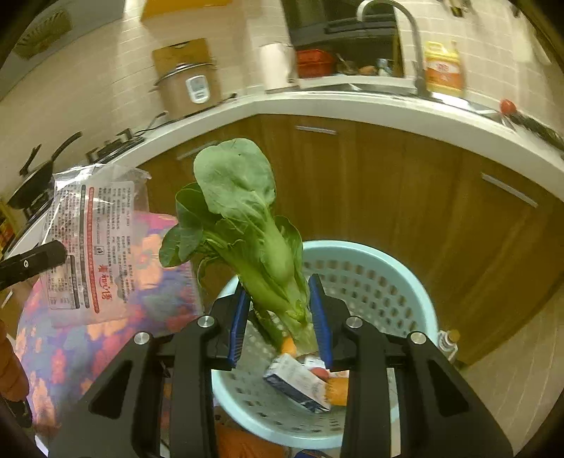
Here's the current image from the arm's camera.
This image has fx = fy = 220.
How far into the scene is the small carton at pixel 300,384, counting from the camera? 29.1 cm
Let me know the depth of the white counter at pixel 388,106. 34.1 cm
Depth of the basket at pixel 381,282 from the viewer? 27.6 cm
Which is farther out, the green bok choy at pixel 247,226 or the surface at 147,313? the surface at 147,313
